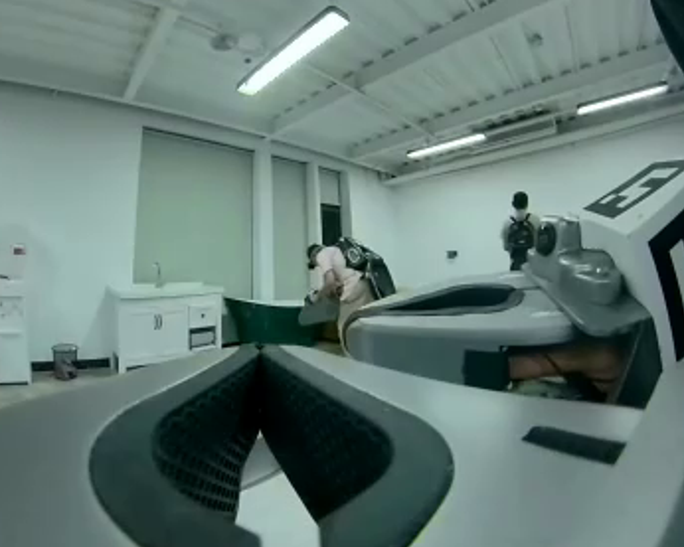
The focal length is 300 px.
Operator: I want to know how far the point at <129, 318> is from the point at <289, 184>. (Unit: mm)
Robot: 3259 mm.
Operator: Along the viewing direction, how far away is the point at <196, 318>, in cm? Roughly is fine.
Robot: 286 cm.
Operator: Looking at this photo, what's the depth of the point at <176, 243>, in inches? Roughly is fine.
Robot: 128 in.
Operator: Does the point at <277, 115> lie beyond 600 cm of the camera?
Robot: No.
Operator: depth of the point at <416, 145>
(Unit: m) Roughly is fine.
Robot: 5.20 m.
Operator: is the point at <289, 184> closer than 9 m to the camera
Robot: Yes.
